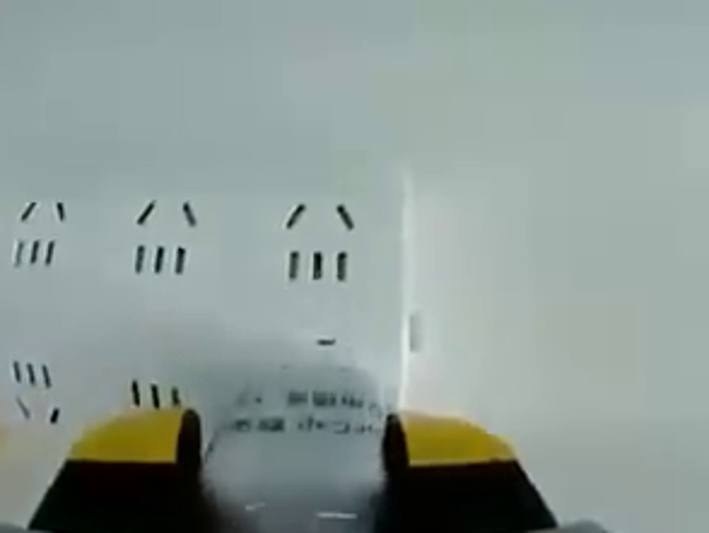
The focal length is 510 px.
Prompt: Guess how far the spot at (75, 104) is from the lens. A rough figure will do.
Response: It's 17 cm away.

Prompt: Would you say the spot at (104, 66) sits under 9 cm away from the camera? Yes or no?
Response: No.

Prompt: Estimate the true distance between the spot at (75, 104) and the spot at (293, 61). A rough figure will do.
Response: Around 9 cm.

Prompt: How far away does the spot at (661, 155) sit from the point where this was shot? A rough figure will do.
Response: 17 cm, roughly.

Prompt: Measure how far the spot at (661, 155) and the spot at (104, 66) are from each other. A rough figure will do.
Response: About 22 cm.

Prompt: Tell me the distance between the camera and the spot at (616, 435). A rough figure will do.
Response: I'd say 16 cm.

